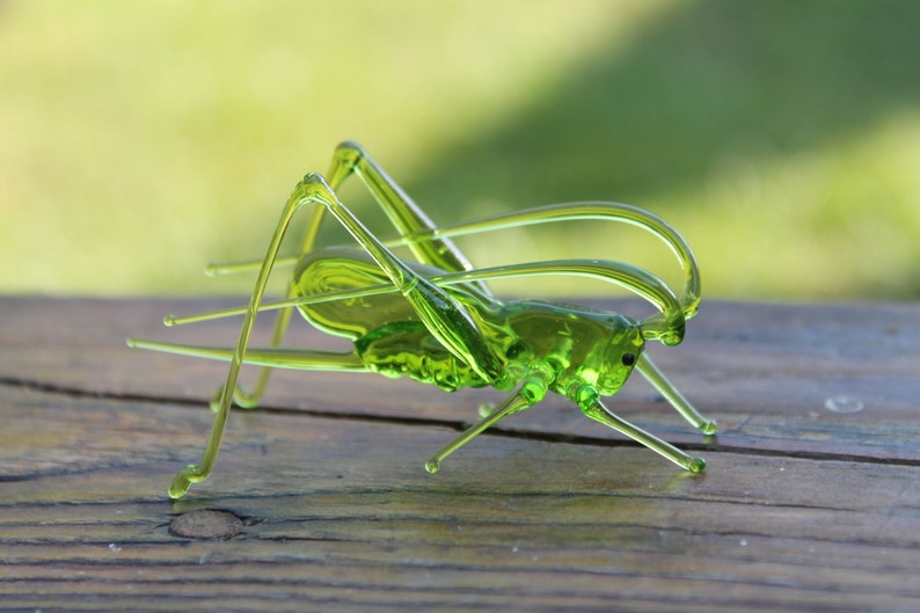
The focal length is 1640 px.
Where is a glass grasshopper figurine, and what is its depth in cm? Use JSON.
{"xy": [453, 314], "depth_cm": 26.3}
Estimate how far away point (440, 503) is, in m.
0.262
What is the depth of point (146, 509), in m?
0.266
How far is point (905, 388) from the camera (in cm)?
29.3
